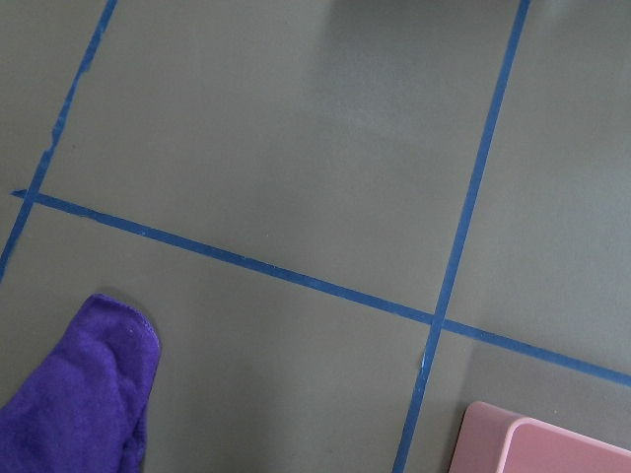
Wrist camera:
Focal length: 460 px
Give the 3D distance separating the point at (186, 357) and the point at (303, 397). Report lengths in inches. 4.5 in
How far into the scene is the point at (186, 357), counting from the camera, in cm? 42.0 cm
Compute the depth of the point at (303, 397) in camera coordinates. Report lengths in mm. 417 mm
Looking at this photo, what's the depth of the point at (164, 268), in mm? 429 mm
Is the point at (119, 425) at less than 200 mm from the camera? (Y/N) N
